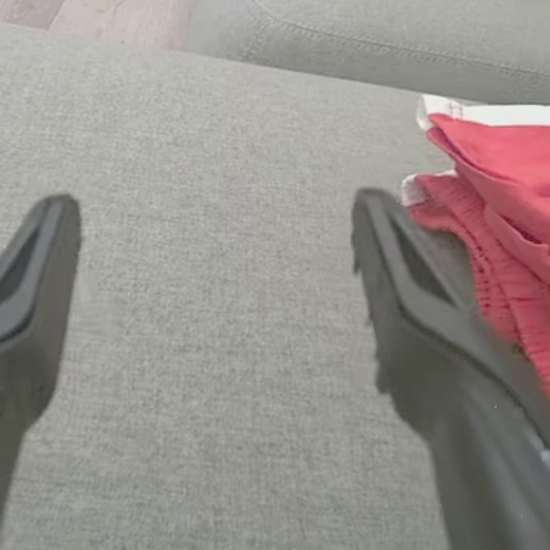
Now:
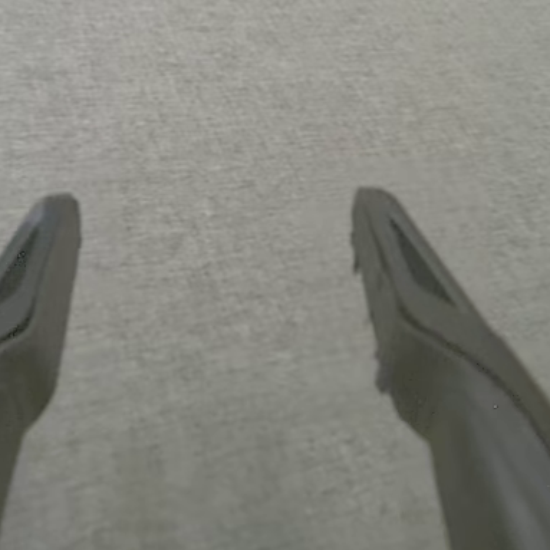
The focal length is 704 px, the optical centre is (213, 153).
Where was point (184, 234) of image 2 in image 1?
hidden
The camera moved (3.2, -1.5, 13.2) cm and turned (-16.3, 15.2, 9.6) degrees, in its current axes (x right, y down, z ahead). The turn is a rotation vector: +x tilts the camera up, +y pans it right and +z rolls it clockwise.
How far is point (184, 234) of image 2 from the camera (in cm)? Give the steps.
Match in image 1: hidden, so can't triangulate
Estimated depth ≈ 15.0 cm
